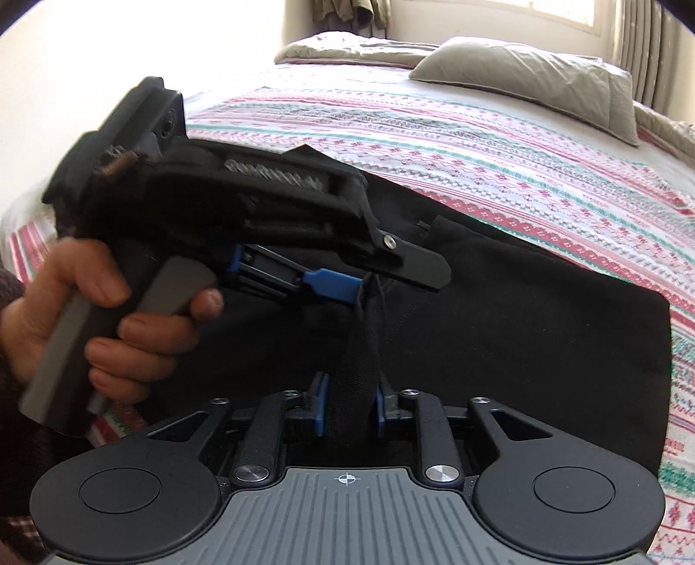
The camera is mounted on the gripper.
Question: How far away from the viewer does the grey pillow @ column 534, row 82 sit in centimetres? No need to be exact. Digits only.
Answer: 60

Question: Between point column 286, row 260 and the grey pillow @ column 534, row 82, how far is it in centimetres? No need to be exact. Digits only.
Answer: 85

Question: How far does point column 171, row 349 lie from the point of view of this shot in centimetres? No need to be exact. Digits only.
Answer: 13

